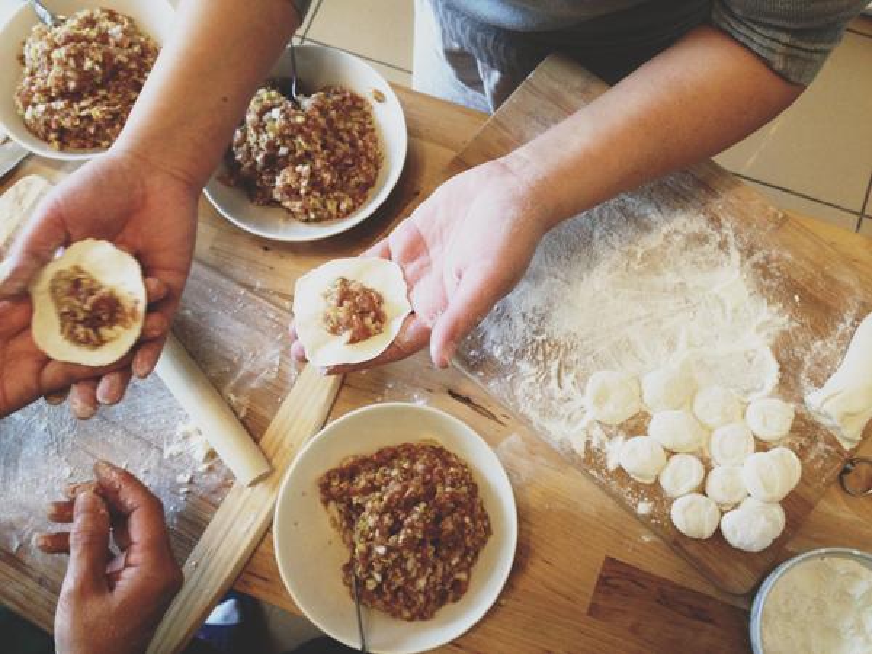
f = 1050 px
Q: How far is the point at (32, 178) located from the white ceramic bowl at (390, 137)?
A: 0.301 metres
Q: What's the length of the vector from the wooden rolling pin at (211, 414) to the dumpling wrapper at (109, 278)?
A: 0.130 metres
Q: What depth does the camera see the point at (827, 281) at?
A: 0.859 metres
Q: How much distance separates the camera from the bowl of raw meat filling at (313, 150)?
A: 0.867 metres
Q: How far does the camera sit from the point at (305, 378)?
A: 0.843 metres
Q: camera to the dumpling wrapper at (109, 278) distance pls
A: 0.778 metres
